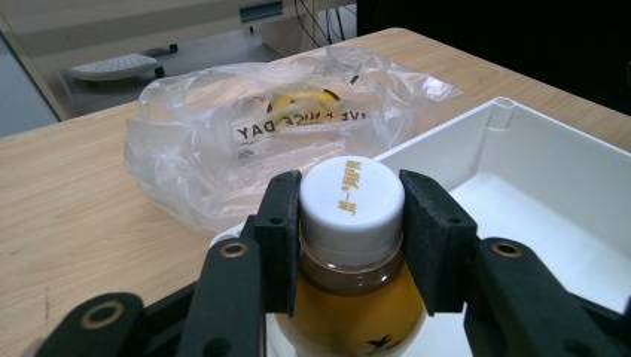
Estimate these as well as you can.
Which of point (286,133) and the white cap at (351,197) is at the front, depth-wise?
white cap at (351,197)
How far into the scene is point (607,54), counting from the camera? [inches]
40.7
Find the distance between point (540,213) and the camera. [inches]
11.9
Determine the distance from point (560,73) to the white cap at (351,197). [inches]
57.1
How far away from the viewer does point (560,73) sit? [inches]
46.1
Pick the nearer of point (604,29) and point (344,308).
point (344,308)
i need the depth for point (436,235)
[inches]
2.9
